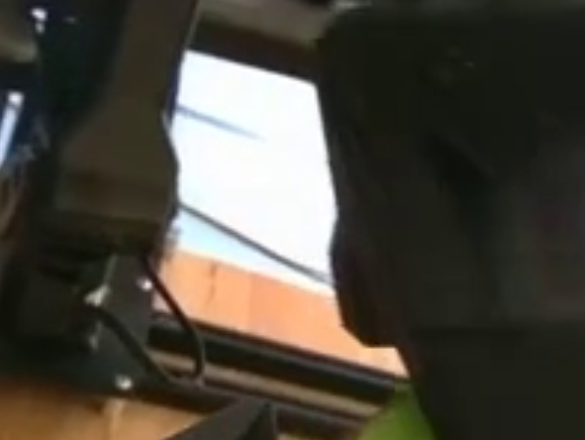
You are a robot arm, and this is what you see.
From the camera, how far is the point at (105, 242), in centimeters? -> ~59.9 cm
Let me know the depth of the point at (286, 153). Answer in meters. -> ~3.113 m
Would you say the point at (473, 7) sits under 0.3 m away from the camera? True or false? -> true
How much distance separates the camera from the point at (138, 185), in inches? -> ~22.3 in
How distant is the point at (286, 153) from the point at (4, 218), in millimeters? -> ~2490 mm
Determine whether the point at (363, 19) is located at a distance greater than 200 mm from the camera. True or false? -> false
